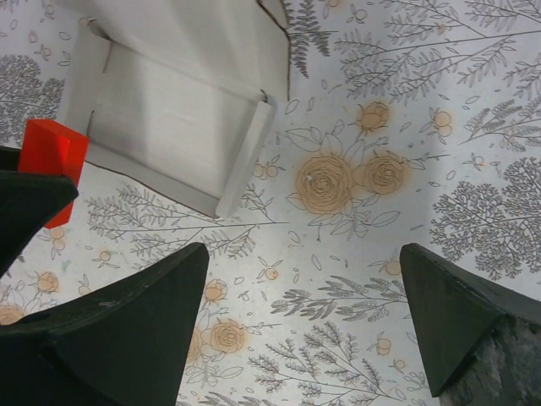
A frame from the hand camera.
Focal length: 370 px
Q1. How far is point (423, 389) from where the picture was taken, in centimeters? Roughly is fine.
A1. 27 cm

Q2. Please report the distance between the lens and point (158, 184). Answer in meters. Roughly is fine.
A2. 0.28 m

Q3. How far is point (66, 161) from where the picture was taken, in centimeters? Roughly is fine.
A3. 19 cm

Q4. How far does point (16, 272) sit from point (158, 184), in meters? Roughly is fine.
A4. 0.15 m

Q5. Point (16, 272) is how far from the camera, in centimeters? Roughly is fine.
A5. 32 cm

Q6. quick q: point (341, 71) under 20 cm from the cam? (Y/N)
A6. N

